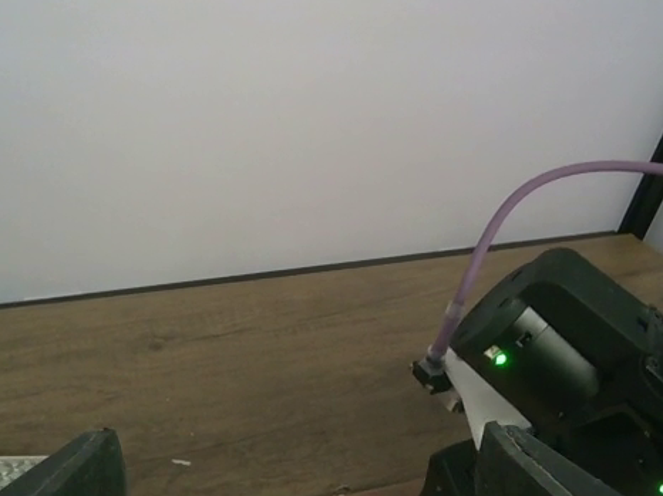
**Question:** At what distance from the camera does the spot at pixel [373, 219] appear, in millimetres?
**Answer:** 741 millimetres, roughly.

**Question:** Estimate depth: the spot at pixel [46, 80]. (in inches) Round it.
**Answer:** It's 20 inches away.

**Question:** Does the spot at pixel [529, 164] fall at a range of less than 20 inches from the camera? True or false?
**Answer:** False.

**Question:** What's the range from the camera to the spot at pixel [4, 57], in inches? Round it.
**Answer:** 19 inches.

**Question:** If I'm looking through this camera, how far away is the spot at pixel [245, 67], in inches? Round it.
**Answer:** The spot at pixel [245, 67] sits about 22 inches away.

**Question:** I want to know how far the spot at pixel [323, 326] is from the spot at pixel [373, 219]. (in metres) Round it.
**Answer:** 0.19 metres

